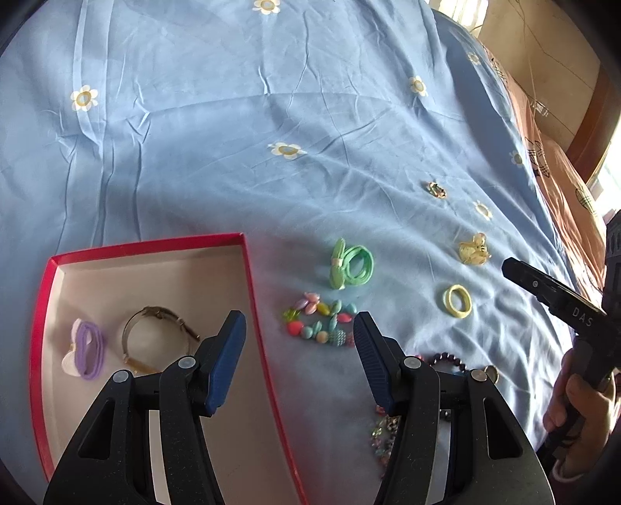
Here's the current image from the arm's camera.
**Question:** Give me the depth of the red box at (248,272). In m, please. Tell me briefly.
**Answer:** Approximately 0.18 m.

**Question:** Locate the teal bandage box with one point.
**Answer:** I can't spot any teal bandage box.

